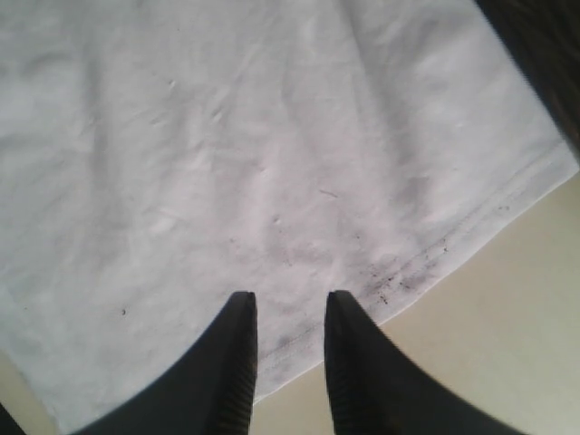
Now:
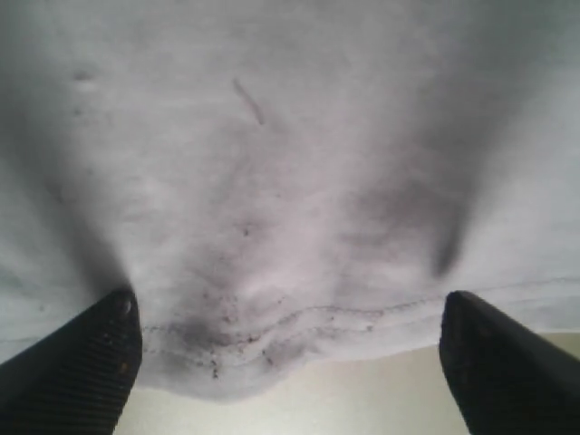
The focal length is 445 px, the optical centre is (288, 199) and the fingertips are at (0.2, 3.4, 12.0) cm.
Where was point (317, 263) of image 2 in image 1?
[400, 235]
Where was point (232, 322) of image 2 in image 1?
[377, 275]
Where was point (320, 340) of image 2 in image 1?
[430, 270]
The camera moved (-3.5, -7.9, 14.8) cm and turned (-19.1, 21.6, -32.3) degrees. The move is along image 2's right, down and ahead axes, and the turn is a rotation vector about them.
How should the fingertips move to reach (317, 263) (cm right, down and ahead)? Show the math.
In image 1: (400, 235)
Lens distortion: small
With the camera's turn undone = (400, 235) rotated by (19.1, -21.6, 32.3) degrees = (243, 99)
Shift in y = 99 − 263 = -164 px
Pixels from centre = 99 − 199 = -100 px
Depth = (focal length × move down − pixels from centre × move ahead) ÷ shift = (445 × (-7.9) − (-100) × 14.8) ÷ (-164) = (-3515.5 − (-1480)) ÷ (-164) = -2035.5 ÷ (-164) = 12.4 cm
Right of the camera = (x − centre x) × depth ÷ focal length = (317 − 288) × 12.4 ÷ 445 = 0.8 cm
Down from the camera = (y − centre y) × depth ÷ focal length = (263 − 199) × 12.4 ÷ 445 = 1.8 cm
Offset = (right, down, depth) − fingertips = (0.8, 1.8, 12.4) − (0.2, 3.4, 12.0) = (0.6, -1.6, 0.4) cm
If I closed now, would that point be between the fingertips? maybe
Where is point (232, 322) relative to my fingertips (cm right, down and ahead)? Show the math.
In image 1: (377, 275)
Lens distortion: small
With the camera's turn undone = (377, 275) rotated by (19.1, -21.6, 32.3) degrees = (202, 120)
Shift in y = 120 − 322 = -202 px
Pixels from centre = 120 − 199 = -79 px
Depth = (focal length × move down − pixels from centre × move ahead) ÷ shift = (445 × (-7.9) − (-79) × 14.8) ÷ (-202) = (-3515.5 − (-1169.2)) ÷ (-202) = -2346.3 ÷ (-202) = 11.6 cm
Right of the camera = (x − centre x) × depth ÷ focal length = (232 − 288) × 11.6 ÷ 445 = -1.5 cm
Down from the camera = (y − centre y) × depth ÷ focal length = (322 − 199) × 11.6 ÷ 445 = 3.2 cm
Offset = (right, down, depth) − fingertips = (-1.5, 3.2, 11.6) − (0.2, 3.4, 12.0) = (-1.7, -0.2, -0.4) cm
If I closed now, would that point be between the fingertips? yes
